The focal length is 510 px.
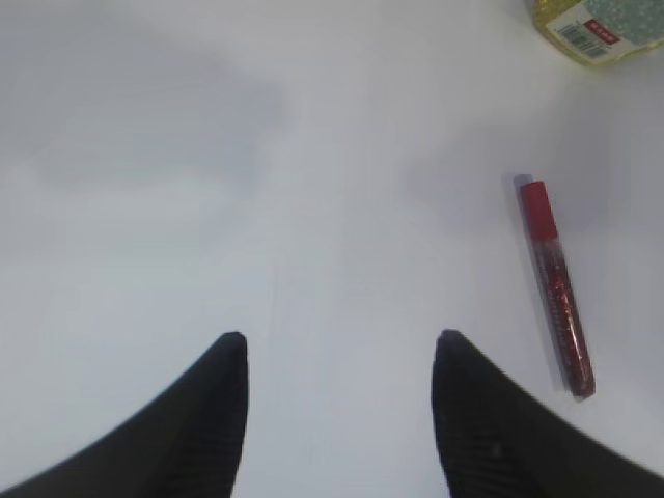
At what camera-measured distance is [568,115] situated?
295 millimetres

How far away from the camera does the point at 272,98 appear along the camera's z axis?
0.271 meters

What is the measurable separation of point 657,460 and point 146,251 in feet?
1.064

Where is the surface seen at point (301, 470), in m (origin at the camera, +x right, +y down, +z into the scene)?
(-0.017, 0.130, 0.281)

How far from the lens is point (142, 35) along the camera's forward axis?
0.854 feet

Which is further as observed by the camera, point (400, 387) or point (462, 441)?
point (400, 387)

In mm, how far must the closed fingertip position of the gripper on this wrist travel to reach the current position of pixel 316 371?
166

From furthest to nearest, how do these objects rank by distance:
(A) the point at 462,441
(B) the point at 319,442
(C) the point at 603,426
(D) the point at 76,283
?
1. (C) the point at 603,426
2. (B) the point at 319,442
3. (D) the point at 76,283
4. (A) the point at 462,441

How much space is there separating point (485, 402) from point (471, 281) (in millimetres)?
210

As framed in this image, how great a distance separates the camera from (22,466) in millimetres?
261

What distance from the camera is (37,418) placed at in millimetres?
261

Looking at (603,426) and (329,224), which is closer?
(329,224)

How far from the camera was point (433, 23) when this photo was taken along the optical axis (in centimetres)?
28.2

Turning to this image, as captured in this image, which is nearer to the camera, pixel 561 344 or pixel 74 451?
pixel 74 451

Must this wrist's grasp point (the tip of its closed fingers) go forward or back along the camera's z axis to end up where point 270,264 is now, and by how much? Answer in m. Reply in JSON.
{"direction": "forward", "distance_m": 0.154}

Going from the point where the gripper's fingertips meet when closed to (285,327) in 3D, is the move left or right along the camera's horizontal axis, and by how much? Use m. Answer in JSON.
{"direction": "left", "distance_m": 0.028}

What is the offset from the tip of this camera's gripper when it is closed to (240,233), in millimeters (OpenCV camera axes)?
(-51, -31, 151)

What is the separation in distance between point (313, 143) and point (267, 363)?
121 millimetres

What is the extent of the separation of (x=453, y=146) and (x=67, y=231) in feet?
0.684

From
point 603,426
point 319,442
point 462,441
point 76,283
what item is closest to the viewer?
point 462,441

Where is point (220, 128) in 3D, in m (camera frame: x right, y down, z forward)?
(-0.059, -0.054, 0.267)

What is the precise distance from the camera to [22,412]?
0.260 metres

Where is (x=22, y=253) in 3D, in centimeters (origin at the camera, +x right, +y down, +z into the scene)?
(-15.5, 1.1, 25.7)

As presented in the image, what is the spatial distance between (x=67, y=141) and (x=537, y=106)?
25.2cm

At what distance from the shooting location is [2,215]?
0.836 feet

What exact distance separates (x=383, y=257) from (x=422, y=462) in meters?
0.118

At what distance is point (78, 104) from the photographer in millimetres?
257
